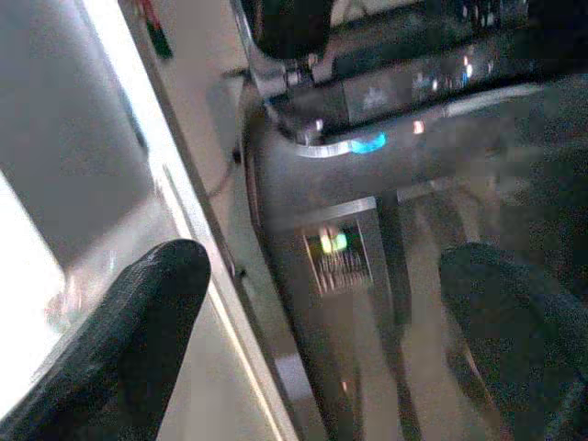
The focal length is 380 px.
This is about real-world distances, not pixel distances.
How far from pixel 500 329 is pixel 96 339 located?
7.9 cm

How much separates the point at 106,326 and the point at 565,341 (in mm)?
77

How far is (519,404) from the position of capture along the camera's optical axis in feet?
0.237

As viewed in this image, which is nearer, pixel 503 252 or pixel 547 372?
pixel 547 372

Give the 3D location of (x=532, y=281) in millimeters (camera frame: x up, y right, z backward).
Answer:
(-13, 47, -75)

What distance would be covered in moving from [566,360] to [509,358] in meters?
0.019

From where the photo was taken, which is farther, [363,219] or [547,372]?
[363,219]

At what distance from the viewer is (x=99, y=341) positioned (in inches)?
2.37

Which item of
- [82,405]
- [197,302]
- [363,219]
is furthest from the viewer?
[363,219]

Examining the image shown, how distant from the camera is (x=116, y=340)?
6.1cm

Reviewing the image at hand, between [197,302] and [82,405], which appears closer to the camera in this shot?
[82,405]

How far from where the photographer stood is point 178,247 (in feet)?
0.297

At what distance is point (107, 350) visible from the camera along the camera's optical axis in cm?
5.9

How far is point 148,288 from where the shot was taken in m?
0.072

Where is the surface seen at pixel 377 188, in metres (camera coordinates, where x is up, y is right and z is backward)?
(0.025, 0.064, -0.301)

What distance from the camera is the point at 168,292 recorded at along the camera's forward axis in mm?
79

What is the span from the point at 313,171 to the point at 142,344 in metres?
0.239

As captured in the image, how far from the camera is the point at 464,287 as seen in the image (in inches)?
3.62

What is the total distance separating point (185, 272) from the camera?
0.088 meters

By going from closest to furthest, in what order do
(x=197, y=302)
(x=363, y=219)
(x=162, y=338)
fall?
(x=162, y=338), (x=197, y=302), (x=363, y=219)

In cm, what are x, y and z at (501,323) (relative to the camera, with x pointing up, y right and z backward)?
(-2.2, 4.4, -8.0)
